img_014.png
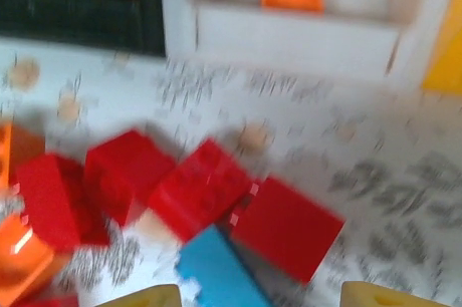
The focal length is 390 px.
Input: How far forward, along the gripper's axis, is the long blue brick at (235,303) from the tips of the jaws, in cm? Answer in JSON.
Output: {"result_cm": 4.8}
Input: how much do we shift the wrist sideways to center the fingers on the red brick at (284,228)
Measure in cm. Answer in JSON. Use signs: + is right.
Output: {"right_cm": 1.1}
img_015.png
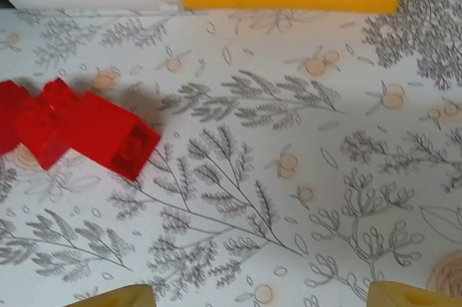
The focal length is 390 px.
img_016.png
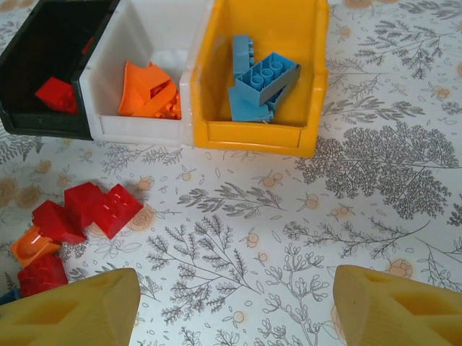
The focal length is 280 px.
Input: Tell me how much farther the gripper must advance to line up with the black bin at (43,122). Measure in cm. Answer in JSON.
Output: {"result_cm": 25.1}
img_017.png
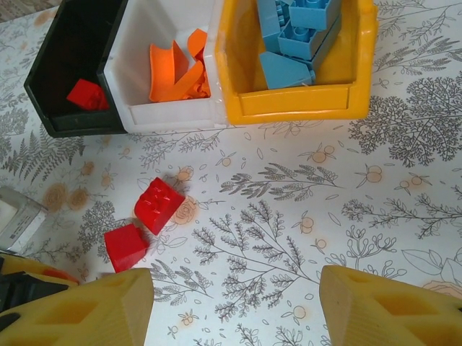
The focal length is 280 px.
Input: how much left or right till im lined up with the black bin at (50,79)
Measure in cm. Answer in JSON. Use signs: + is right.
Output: {"right_cm": -22.1}
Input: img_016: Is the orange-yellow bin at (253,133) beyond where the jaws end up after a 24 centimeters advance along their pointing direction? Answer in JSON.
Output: {"result": false}
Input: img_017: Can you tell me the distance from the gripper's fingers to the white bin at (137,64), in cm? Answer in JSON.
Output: {"result_cm": 28.4}
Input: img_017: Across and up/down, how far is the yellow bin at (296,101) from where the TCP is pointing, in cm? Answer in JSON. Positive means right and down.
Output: {"right_cm": 5.3, "down_cm": -2.6}
